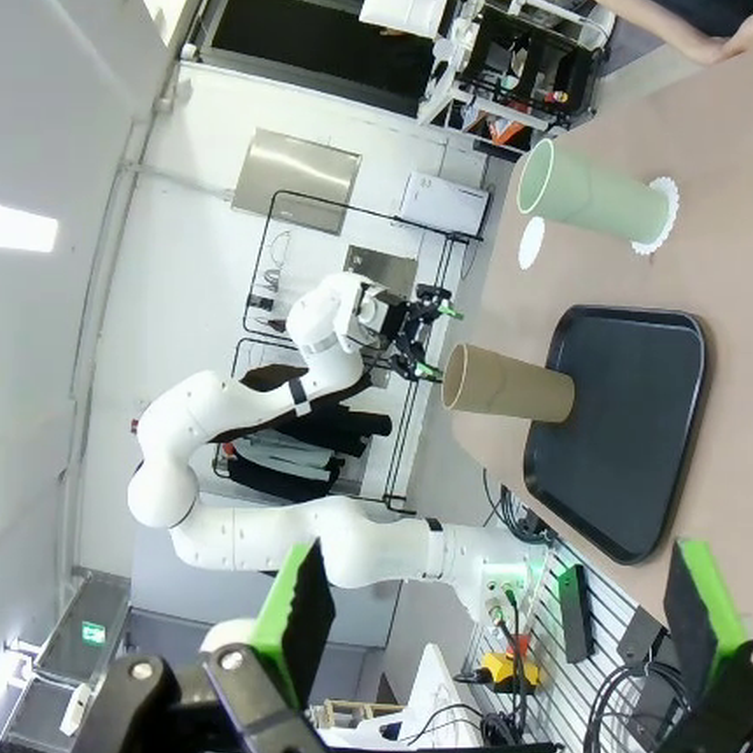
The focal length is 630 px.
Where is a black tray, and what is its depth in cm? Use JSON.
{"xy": [606, 468], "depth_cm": 69.8}
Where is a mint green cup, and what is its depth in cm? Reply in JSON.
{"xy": [562, 188], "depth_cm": 64.0}
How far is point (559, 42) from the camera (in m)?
2.977
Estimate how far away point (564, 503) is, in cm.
77.1
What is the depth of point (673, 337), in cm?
62.5
